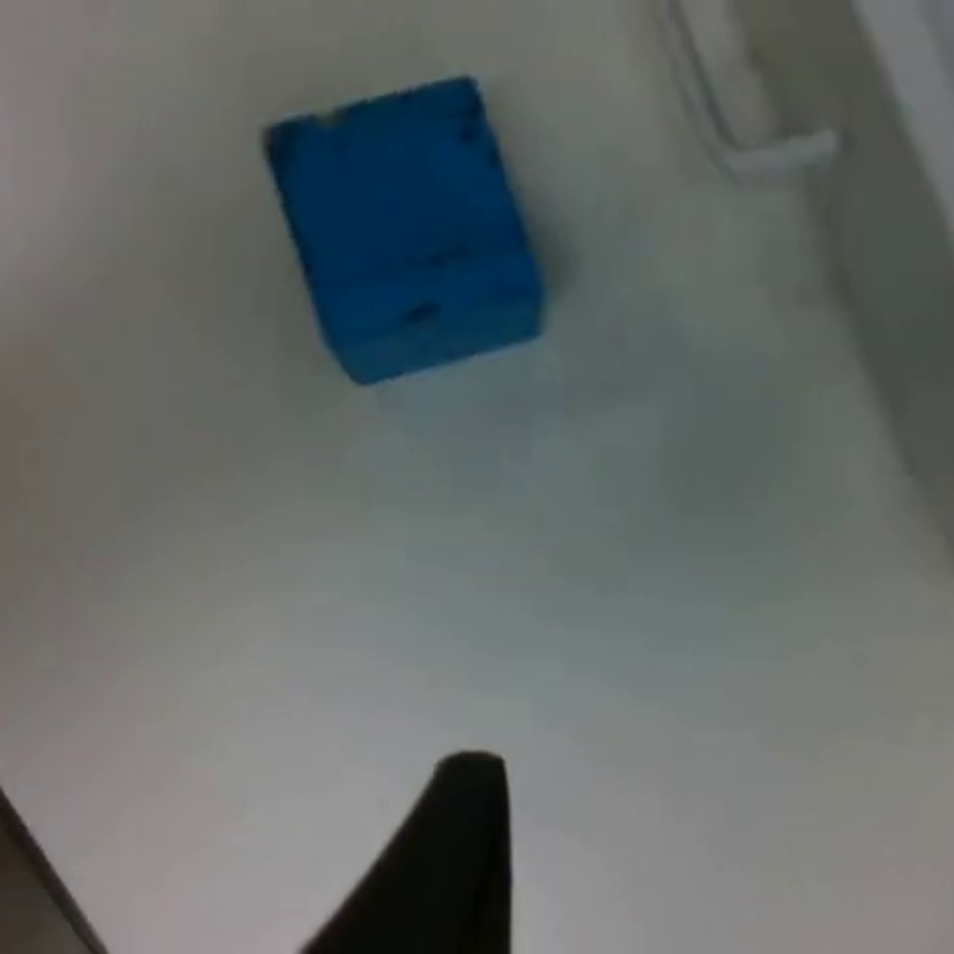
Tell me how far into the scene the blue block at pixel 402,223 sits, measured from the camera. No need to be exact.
10 in

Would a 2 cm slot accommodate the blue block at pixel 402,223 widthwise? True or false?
false

